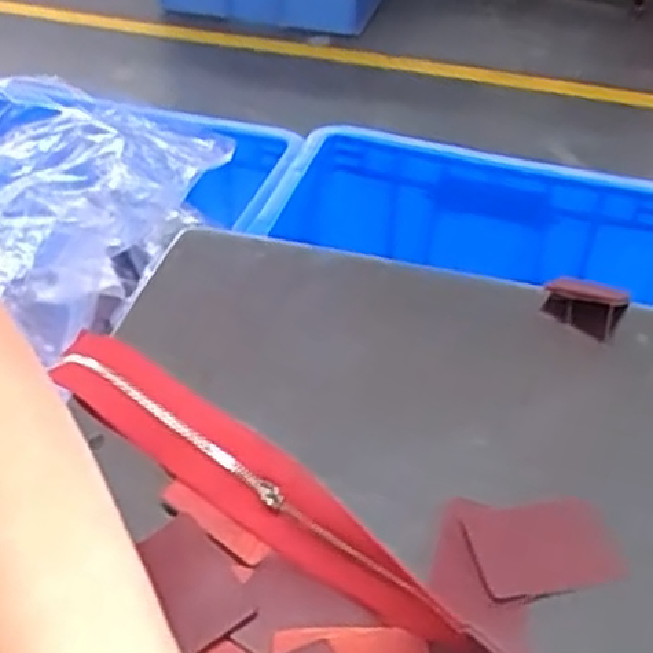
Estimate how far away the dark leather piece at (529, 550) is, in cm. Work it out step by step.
Edge pixels: (470, 554), (618, 553)
Physical size ≈ 5.4 cm
Size in pixels = √((618 - 470)² + (554 - 553)²) = 148 px
Focal length ≈ 930 px
Distance = focal length × physical size / size in pixels = 930 × 5.4 / 148 = 33.9 cm
